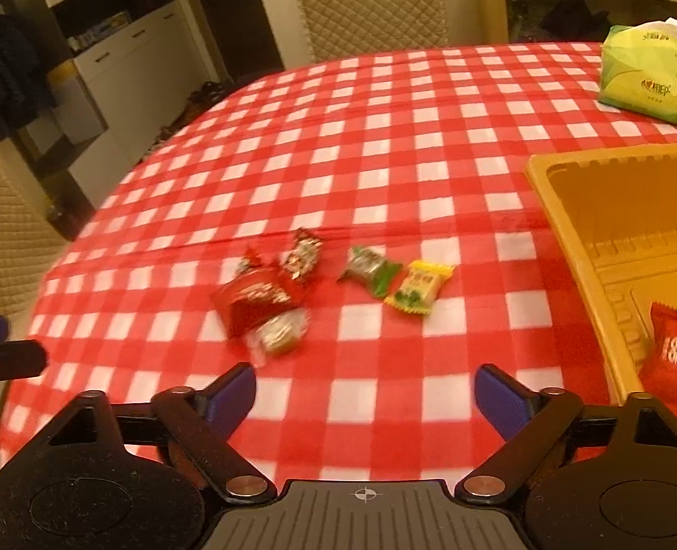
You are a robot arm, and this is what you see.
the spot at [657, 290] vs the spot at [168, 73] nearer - The spot at [657, 290]
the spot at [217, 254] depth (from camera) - 35.2 centimeters
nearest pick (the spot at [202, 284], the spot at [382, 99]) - The spot at [202, 284]
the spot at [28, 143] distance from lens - 176.4 centimeters
